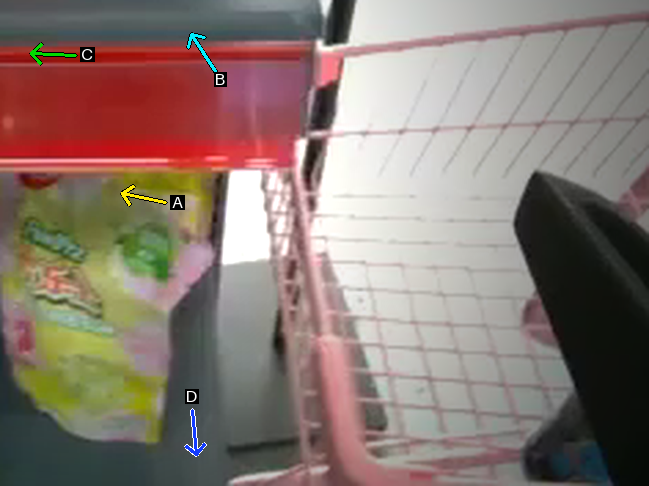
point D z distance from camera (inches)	23.1
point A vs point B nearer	point B
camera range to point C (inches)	9.9
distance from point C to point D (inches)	15.2
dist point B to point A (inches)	9.8
